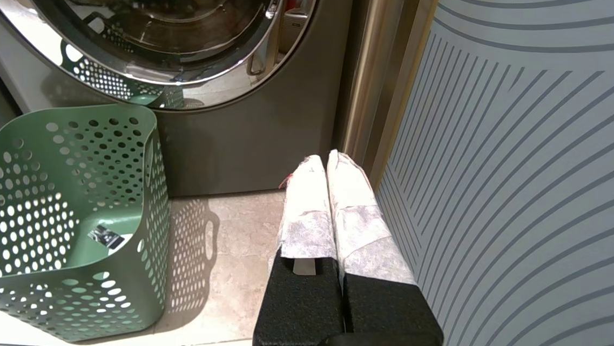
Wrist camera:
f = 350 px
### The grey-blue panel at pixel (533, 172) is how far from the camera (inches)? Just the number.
8.6

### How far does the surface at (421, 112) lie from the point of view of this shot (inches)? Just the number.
13.8

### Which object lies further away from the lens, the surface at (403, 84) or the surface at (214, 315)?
surface at (214, 315)

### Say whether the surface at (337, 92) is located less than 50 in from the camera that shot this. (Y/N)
Y

